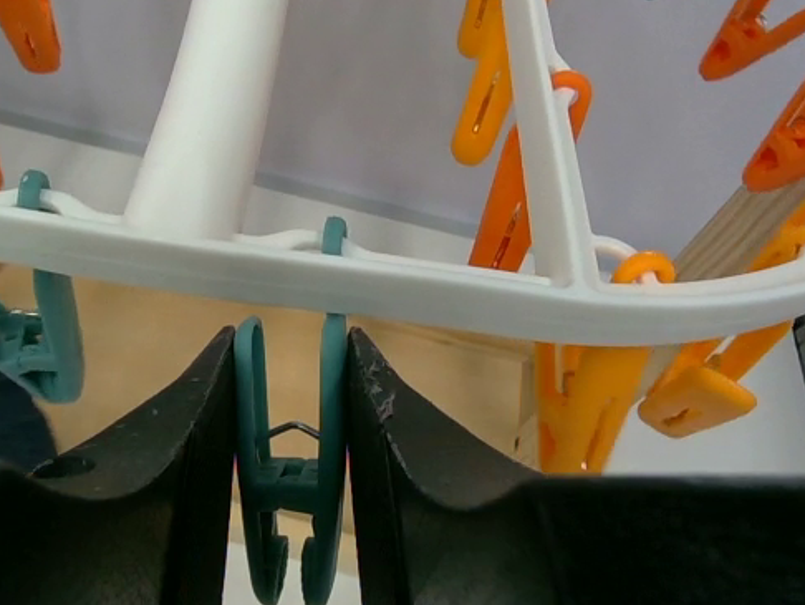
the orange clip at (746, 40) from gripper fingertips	0.254 m.
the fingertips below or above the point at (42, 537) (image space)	Above.
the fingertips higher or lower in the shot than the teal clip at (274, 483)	Higher.
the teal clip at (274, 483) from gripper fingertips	0.034 m.
